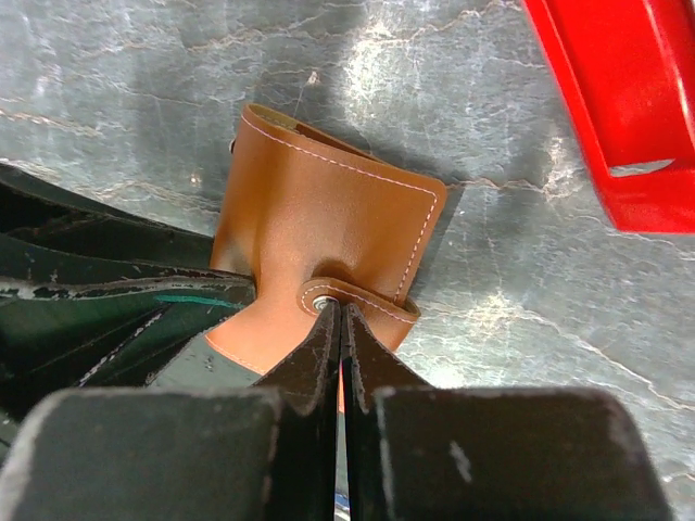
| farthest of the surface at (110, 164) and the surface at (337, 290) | the surface at (110, 164) |
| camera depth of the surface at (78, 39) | 16.7 cm |
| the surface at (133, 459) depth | 3.1 cm |
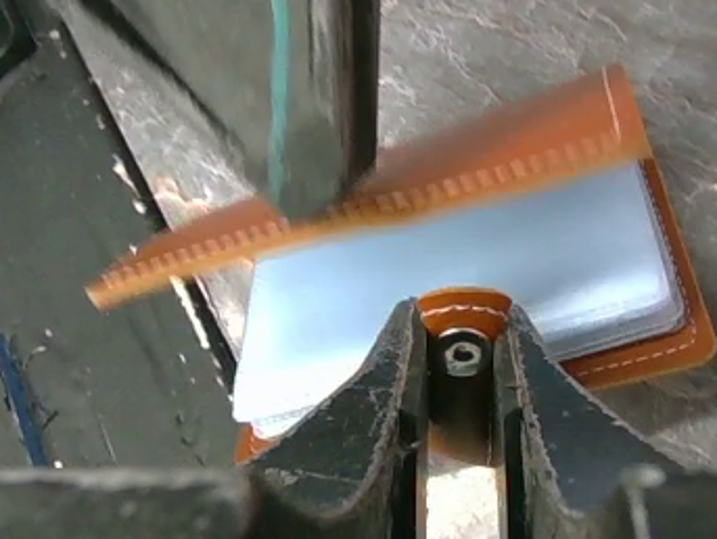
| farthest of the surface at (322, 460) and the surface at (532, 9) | the surface at (532, 9) |
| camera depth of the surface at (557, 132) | 13.1 cm |
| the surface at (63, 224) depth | 27.4 cm |
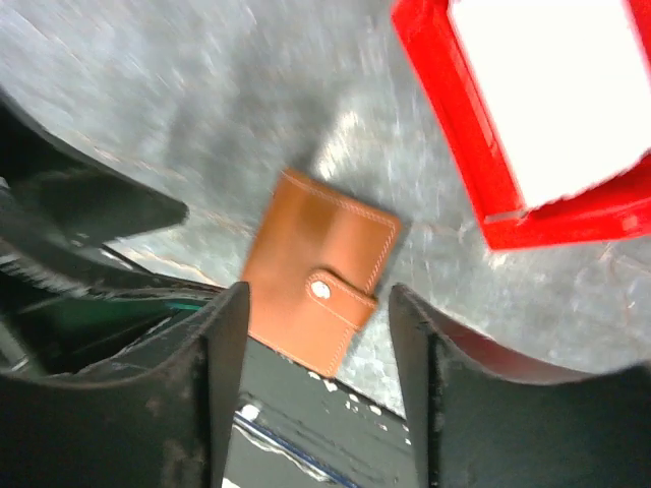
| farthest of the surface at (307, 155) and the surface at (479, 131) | the surface at (307, 155) |
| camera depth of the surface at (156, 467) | 6.9 cm |
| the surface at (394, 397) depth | 24.5 cm |
